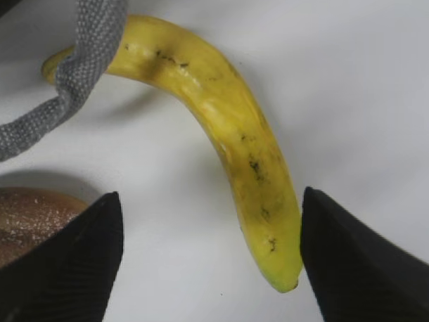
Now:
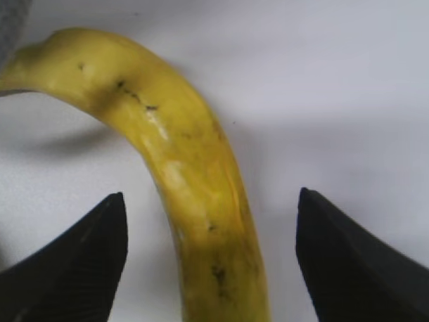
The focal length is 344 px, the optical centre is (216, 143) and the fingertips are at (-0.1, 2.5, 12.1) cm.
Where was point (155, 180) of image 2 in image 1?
[197, 116]
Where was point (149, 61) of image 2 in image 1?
[173, 31]
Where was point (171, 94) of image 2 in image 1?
[195, 51]
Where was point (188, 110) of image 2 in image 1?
[209, 60]
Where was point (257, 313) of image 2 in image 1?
[284, 185]
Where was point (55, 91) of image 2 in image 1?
[112, 69]
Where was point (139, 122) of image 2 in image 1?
[178, 77]
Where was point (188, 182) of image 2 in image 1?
[221, 111]
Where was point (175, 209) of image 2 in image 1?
[215, 131]
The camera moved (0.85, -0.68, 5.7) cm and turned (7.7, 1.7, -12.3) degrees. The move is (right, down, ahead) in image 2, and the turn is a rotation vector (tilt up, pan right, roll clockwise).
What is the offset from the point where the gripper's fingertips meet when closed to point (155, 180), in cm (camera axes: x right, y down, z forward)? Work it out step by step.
Match in image 1: (197, 116)
Lens distortion: small
With the camera's turn undone = (197, 116) rotated by (-7.7, -1.7, 12.3) degrees = (188, 157)
Disparity in x = 188 - 155 = 33 px
Pixels from centre = 188 - 216 = -28 px
Depth = (focal length * move right - pixels from centre * move ahead) / disparity = (344 * 0.85 - (-28) * 5.7) / 33 = (292.4 - (-159.6)) / 33 = 452 / 33 = 13.7 cm
Right of the camera = (x - centre x) * depth / focal length = (155 - 216) * 13.7 / 344 = -2.4 cm
Down from the camera = (y - centre y) * depth / focal length = (180 - 143) * 13.7 / 344 = 1.5 cm
Offset = (right, down, depth) - fingertips = (-2.4, 1.5, 13.7) - (-0.1, 2.5, 12.1) = (-2.3, -1.0, 1.6) cm
Would the fingertips close on that exact spot? no
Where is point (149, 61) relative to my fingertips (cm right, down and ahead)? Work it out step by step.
Match in image 1: (173, 31)
Lens distortion: small
With the camera's turn undone = (173, 31) rotated by (-7.7, -1.7, 12.3) degrees = (184, 72)
Disparity in x = 184 - 149 = 35 px
Pixels from centre = 184 - 216 = -32 px
Depth = (focal length * move right - pixels from centre * move ahead) / disparity = (344 * 0.85 - (-32) * 5.7) / 35 = (292.4 - (-182.4)) / 35 = 474.8 / 35 = 13.6 cm
Right of the camera = (x - centre x) * depth / focal length = (149 - 216) * 13.6 / 344 = -2.6 cm
Down from the camera = (y - centre y) * depth / focal length = (61 - 143) * 13.6 / 344 = -3.2 cm
Offset = (right, down, depth) - fingertips = (-2.6, -3.2, 13.6) - (-0.1, 2.5, 12.1) = (-2.5, -5.7, 1.5) cm
Would the fingertips close on that exact spot? no
